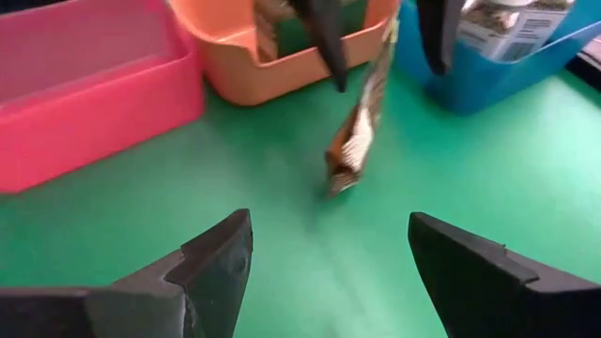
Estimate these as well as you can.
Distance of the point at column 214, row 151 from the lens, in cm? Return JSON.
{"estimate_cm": 26.1}
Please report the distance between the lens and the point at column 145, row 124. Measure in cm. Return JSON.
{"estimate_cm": 24.8}
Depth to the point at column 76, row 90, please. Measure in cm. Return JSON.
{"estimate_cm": 29.4}
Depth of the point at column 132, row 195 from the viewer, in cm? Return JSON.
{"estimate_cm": 23.5}
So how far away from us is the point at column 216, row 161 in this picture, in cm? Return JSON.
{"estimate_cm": 25.5}
